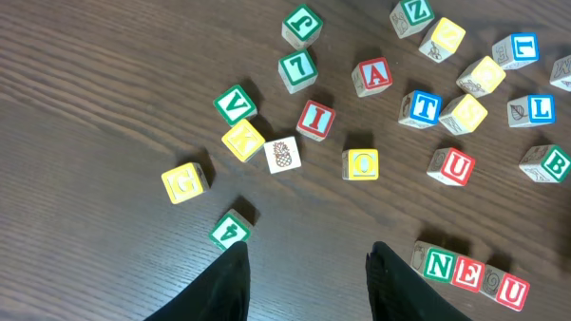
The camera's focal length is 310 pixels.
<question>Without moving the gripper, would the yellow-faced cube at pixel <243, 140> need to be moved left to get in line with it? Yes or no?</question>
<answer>No.</answer>
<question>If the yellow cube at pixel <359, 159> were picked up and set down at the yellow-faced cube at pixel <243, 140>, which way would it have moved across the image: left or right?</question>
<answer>left</answer>
